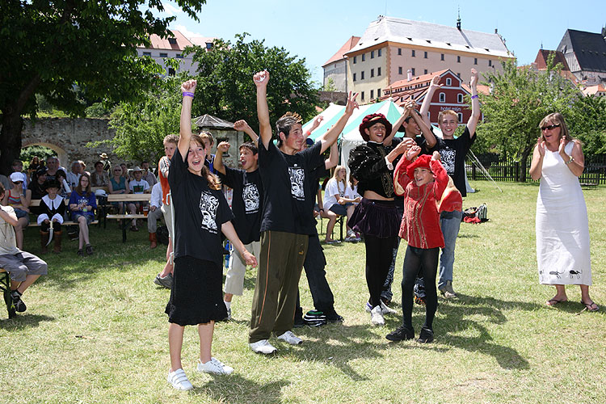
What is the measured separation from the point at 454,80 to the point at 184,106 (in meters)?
66.0

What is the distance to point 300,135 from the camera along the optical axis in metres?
4.29

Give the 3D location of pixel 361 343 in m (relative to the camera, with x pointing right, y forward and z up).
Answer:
(0.51, 4.47, -1.25)

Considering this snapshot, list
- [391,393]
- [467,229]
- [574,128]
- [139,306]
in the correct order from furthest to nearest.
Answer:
[574,128] → [467,229] → [139,306] → [391,393]

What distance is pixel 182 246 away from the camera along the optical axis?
3541 mm

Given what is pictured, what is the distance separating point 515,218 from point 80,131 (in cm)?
2101

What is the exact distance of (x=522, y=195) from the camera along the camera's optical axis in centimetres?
2039

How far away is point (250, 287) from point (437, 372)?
337cm

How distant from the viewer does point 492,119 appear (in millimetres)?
30969

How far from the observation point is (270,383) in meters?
3.66

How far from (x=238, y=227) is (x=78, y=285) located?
10.5 ft

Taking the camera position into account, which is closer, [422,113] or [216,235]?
[216,235]

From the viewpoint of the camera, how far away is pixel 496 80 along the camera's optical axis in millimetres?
32719

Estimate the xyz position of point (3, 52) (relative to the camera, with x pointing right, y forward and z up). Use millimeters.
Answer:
(-7084, 12047, 3547)

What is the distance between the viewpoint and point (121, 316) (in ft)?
17.8

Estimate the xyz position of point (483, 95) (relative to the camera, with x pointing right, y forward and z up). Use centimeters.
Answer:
(1171, 3300, 689)

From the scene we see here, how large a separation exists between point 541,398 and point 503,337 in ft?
4.00

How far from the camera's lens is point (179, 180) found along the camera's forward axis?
3584 mm

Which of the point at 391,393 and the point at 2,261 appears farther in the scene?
the point at 2,261

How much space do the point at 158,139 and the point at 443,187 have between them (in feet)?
49.7

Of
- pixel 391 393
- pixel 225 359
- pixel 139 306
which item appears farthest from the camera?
pixel 139 306

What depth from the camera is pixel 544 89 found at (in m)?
30.4

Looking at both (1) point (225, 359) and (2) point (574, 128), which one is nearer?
(1) point (225, 359)
